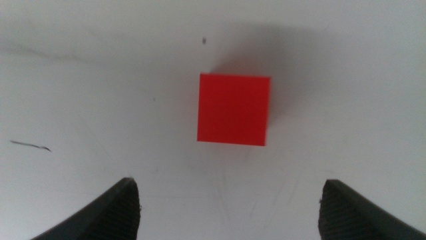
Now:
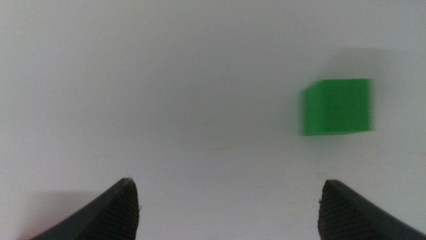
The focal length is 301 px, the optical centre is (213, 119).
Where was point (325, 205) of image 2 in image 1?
on the gripper
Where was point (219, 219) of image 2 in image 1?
out of view
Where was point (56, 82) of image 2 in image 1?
out of view
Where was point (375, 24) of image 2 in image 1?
out of view
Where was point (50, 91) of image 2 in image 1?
out of view
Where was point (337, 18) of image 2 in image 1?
out of view
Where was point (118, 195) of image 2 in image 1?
on the gripper
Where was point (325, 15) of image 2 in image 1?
out of view
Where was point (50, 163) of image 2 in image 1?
out of view
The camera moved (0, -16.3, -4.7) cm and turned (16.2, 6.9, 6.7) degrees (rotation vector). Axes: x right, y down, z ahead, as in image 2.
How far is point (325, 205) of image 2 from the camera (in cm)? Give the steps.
Same point in image 1: it moves with the camera, so can't triangulate
Depth ≈ 11.3 cm
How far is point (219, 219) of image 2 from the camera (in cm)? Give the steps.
Same point in image 1: out of view, so can't triangulate
Depth ≈ 31.7 cm
